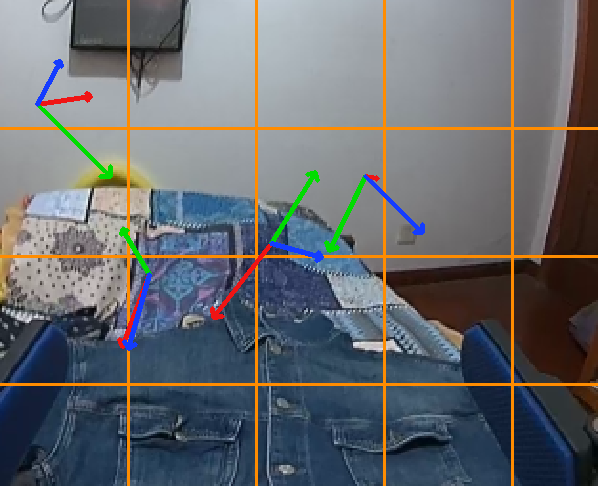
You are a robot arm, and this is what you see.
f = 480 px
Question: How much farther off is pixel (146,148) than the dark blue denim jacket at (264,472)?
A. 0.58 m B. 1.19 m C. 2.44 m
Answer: B

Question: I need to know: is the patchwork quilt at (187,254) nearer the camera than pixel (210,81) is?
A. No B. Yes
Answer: B

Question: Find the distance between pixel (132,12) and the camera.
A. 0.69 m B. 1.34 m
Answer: B

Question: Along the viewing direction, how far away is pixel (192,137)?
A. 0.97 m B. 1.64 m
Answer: B

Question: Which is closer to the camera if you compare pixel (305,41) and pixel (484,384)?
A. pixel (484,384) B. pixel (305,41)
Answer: A

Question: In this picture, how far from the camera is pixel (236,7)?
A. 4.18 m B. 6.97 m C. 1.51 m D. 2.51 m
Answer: C

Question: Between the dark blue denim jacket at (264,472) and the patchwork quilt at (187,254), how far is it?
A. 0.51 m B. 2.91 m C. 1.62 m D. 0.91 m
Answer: A

